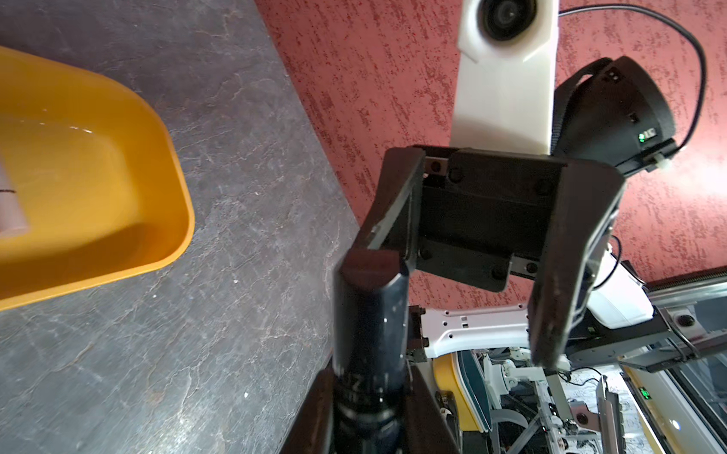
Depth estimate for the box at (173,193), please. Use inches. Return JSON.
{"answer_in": 11.5}
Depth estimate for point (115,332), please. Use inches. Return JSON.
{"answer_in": 10.3}
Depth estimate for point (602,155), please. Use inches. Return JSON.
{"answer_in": 7.4}
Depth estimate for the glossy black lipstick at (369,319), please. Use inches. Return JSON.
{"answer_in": 2.7}
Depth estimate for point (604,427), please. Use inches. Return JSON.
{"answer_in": 22.3}
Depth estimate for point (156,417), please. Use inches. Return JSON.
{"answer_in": 10.7}
